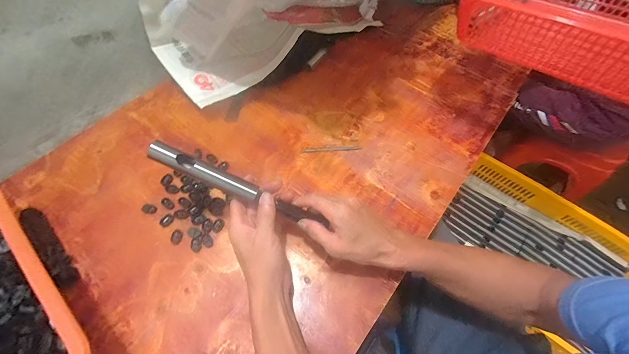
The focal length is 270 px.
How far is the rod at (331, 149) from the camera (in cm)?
51.9
